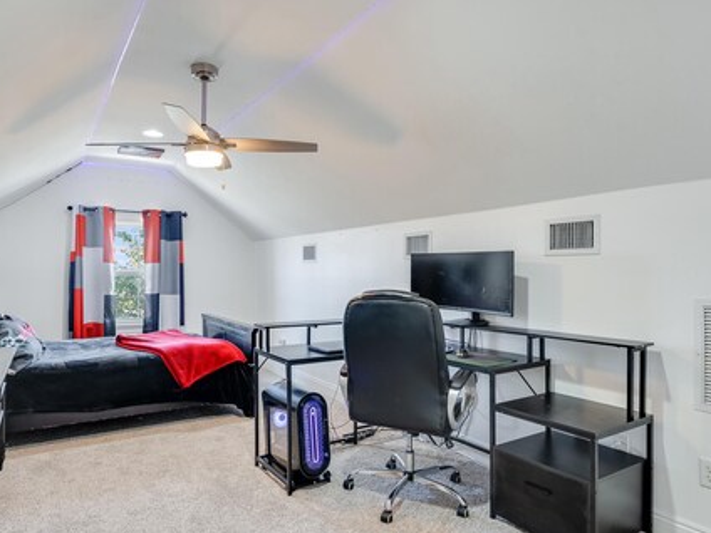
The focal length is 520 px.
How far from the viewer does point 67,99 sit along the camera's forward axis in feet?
9.80

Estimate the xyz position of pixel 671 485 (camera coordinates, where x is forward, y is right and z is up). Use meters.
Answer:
(2.42, 1.42, -0.99)

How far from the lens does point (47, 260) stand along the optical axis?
562 centimetres

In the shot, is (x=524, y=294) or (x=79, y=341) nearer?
(x=524, y=294)

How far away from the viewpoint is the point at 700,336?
92.5 inches

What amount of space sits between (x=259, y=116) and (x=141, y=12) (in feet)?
4.28

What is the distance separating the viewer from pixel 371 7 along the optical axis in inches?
87.5

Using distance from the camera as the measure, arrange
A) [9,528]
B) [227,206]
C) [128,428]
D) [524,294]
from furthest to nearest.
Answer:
[227,206] > [128,428] > [524,294] > [9,528]

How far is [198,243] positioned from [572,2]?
5.37 m

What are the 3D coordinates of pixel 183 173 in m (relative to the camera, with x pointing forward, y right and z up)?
(5.95, -2.03, 1.09)

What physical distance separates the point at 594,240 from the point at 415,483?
5.41 feet

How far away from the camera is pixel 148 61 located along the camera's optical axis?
2894mm

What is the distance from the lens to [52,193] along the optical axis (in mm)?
5648

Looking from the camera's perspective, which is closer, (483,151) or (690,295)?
(690,295)

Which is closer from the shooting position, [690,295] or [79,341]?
[690,295]

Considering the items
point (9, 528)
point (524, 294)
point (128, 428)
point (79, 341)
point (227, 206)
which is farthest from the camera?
point (227, 206)

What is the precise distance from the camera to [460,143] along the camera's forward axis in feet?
9.71

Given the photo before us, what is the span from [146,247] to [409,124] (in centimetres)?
423

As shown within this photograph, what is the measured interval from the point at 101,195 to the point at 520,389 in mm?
5085

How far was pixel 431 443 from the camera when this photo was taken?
3595 mm

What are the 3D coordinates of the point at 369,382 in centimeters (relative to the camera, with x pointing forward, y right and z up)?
(265, 7, -60)

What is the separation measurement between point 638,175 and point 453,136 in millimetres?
926

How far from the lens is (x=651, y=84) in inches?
83.3
